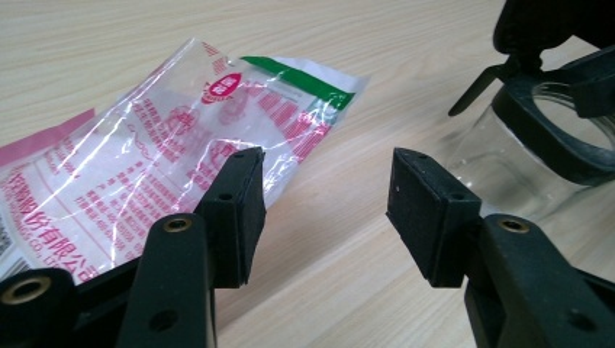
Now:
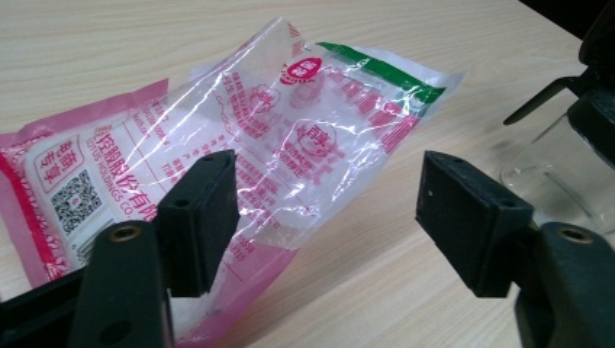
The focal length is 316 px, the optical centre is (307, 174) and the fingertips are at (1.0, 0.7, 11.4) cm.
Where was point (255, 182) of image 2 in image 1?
[169, 206]
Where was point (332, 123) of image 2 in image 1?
[244, 140]
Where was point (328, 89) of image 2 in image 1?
[250, 103]
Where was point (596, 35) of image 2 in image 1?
[505, 24]
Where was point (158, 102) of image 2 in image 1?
[69, 137]
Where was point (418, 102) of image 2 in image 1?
[331, 109]
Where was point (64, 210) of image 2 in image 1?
out of view
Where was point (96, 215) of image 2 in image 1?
[6, 255]
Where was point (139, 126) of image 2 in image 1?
[49, 163]
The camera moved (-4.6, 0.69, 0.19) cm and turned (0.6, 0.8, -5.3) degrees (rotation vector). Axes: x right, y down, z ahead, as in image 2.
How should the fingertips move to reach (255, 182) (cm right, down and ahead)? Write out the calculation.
In image 1: (169, 206)
Lens distortion: small
Corrected for the turn = (169, 206) rotated by (-0.6, -0.8, 5.3) degrees = (161, 196)
Parallax in x = 161 - 255 = -94 px
Pixels from centre = 161 - 307 = -146 px
Depth = (focal length * move right - pixels from centre * move ahead) / parallax = (316 * (-4.6) - (-146) * 0.19) / (-94) = (-1453.6 - (-27.74)) / (-94) = -1425.86 / (-94) = 15.2 cm
Right of the camera = (x - centre x) * depth / focal length = (255 - 307) * 15.2 / 316 = -2.5 cm
Down from the camera = (y - centre y) * depth / focal length = (182 - 174) * 15.2 / 316 = 0.4 cm
Offset = (right, down, depth) - fingertips = (-2.5, 0.4, 15.2) - (1.0, 0.7, 11.4) = (-3.5, -0.3, 3.8) cm
Between the fingers? no
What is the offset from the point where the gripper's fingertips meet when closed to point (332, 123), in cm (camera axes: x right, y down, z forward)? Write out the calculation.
In image 1: (244, 140)
Lens distortion: small
Corrected for the turn = (244, 140) rotated by (-0.6, -0.8, 5.3) degrees = (243, 137)
Parallax in x = 243 - 332 = -89 px
Pixels from centre = 243 - 307 = -64 px
Depth = (focal length * move right - pixels from centre * move ahead) / parallax = (316 * (-4.6) - (-64) * 0.19) / (-89) = (-1453.6 - (-12.16)) / (-89) = -1441.44 / (-89) = 16.2 cm
Right of the camera = (x - centre x) * depth / focal length = (332 - 307) * 16.2 / 316 = 1.3 cm
Down from the camera = (y - centre y) * depth / focal length = (123 - 174) * 16.2 / 316 = -2.6 cm
Offset = (right, down, depth) - fingertips = (1.3, -2.6, 16.2) - (1.0, 0.7, 11.4) = (0.3, -3.3, 4.8) cm
Between the fingers? no
